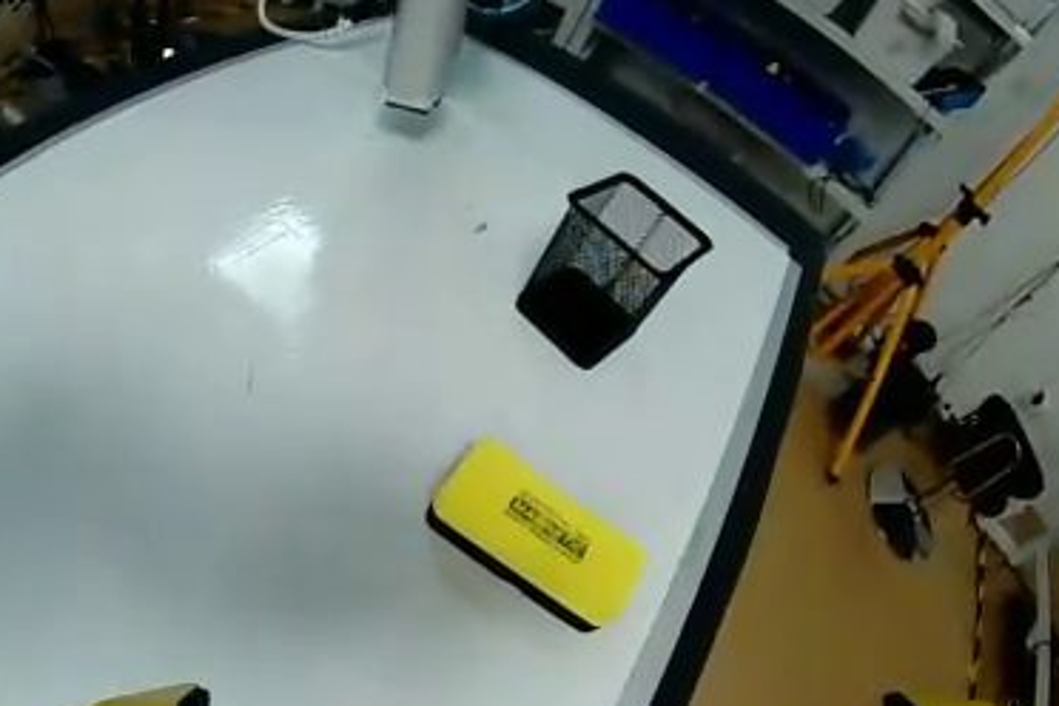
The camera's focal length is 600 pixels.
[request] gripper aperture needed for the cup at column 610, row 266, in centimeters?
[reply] about 7.7 centimeters
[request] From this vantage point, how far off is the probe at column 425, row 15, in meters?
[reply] about 0.337 meters
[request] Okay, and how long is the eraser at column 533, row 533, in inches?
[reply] about 4.4 inches
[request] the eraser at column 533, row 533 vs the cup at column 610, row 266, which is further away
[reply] the cup
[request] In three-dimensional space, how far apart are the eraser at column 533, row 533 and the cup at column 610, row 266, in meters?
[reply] about 0.164 meters
